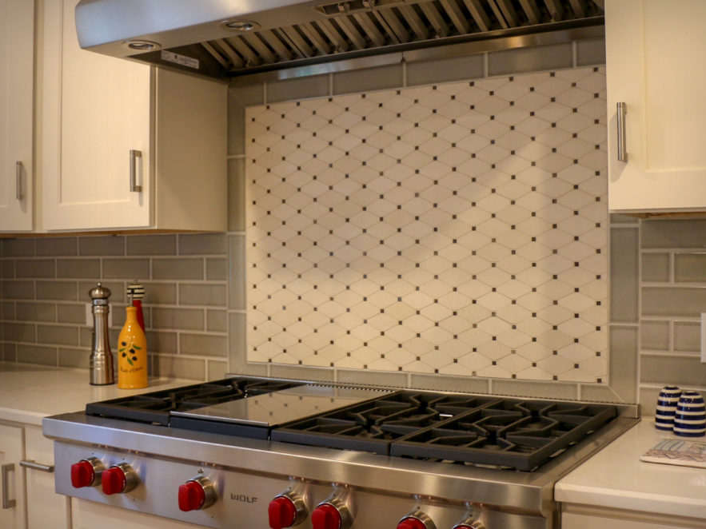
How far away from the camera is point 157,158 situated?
216 cm

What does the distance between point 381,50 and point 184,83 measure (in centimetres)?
60

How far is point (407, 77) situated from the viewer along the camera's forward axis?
2.07 meters

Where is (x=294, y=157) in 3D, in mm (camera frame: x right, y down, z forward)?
(-174, -321, 2274)

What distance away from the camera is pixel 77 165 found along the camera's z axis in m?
2.32

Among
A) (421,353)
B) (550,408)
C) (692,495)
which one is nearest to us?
(692,495)

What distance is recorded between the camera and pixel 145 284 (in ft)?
8.50

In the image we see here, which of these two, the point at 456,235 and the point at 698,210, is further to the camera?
the point at 456,235

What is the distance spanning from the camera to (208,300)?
96.3 inches

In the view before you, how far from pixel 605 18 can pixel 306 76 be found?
3.25 ft

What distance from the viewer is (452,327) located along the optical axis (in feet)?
6.58

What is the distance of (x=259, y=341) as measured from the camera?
2343 mm

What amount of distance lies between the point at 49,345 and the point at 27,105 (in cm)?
93

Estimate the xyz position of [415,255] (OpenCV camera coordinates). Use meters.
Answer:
(0.17, -0.02, 2.06)

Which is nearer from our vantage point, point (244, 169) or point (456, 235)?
point (456, 235)

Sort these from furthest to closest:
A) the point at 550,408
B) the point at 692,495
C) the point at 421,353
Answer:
1. the point at 421,353
2. the point at 550,408
3. the point at 692,495

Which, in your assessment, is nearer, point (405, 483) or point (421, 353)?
point (405, 483)

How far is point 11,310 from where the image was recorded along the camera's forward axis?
119 inches

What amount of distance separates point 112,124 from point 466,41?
1.04 metres

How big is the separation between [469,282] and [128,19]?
105 cm

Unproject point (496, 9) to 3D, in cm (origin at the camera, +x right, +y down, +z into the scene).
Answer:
(34, -60, 178)

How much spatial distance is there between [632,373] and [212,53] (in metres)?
1.47

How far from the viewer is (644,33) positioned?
145cm
